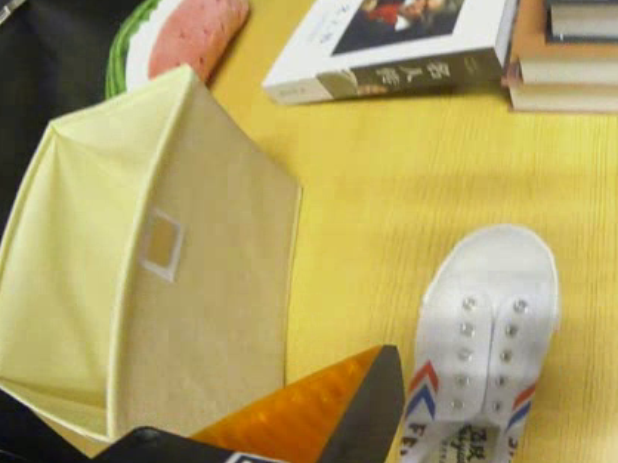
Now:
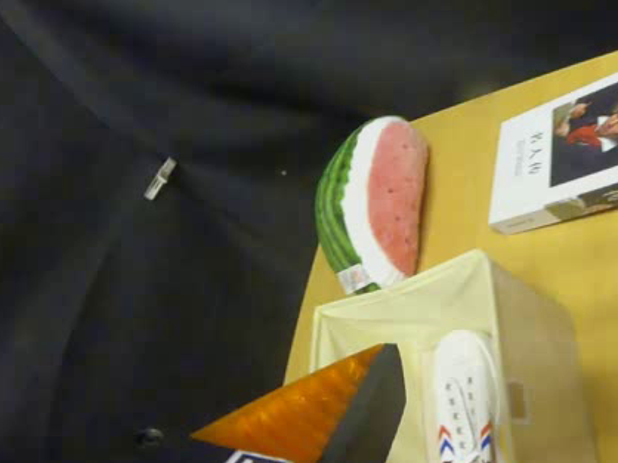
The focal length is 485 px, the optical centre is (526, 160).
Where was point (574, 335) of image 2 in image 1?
[297, 214]
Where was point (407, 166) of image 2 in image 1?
[210, 17]
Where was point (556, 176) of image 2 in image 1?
[340, 47]
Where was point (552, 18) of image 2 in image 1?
out of view
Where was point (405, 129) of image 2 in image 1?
out of view
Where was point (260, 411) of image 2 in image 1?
on the gripper
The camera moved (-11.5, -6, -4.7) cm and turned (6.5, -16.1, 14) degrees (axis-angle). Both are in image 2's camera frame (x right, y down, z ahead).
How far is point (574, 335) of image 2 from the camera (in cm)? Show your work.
Same point in image 1: (297, 214)
Lens distortion: too large to triangulate
Estimated depth ≈ 47.6 cm
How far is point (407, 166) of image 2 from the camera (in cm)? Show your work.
Same point in image 1: (210, 17)
Lens distortion: too large to triangulate
Estimated depth ≈ 69.3 cm
